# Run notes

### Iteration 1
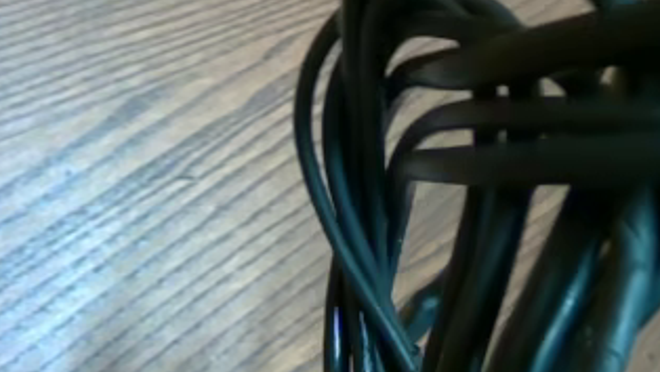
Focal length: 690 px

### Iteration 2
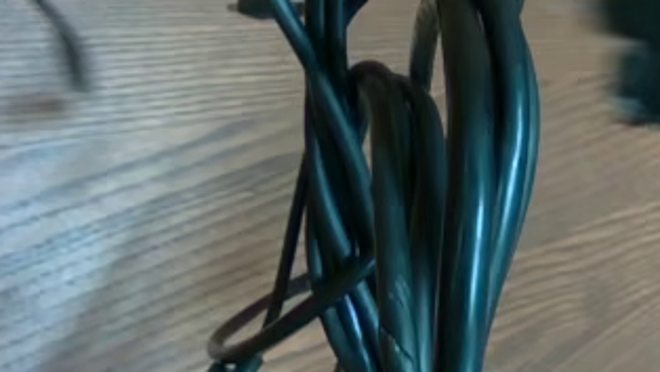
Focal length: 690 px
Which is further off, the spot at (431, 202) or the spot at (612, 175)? The spot at (612, 175)
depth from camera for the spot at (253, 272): 37.3 cm
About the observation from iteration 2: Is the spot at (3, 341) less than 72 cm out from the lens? Yes
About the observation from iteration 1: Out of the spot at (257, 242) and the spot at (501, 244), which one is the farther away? The spot at (257, 242)
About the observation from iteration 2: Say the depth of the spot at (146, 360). 33.7 cm
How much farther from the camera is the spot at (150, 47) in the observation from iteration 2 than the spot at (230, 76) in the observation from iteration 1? 6.0 cm
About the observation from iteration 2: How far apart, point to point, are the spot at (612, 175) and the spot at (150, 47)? 37.6 cm
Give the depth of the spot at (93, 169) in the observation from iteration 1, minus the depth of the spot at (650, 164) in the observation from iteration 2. -29.7 cm
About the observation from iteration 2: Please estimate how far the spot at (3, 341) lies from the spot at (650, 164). 50.4 cm
